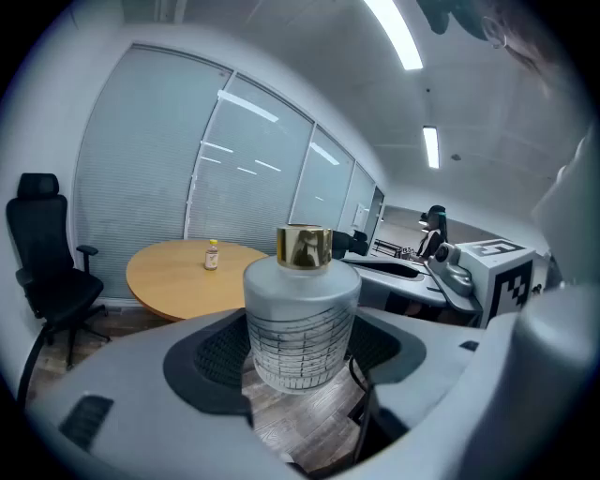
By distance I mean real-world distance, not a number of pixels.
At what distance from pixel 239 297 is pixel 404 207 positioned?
4337mm

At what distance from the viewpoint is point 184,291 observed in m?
0.481

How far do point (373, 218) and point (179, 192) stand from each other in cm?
403.3

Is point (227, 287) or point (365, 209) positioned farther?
point (365, 209)

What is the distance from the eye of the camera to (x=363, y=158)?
7.890 ft

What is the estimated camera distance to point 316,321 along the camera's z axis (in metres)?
0.056

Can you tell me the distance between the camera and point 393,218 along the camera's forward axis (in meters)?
4.215

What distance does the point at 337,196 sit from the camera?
2.231 metres

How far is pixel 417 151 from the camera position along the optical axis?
2.328 m

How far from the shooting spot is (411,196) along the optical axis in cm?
317.5

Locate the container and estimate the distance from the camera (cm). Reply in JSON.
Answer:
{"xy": [301, 314], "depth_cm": 5.5}

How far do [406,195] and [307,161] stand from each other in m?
3.263

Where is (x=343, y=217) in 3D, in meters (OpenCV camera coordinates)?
(0.794, -0.430, 2.502)

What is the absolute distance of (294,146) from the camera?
1.470 metres

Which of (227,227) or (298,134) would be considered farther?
(298,134)

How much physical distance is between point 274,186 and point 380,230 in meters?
4.346

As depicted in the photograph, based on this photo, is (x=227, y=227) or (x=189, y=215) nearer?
(x=189, y=215)

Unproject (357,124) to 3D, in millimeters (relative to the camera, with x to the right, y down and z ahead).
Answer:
(1049, -2124, 2049)
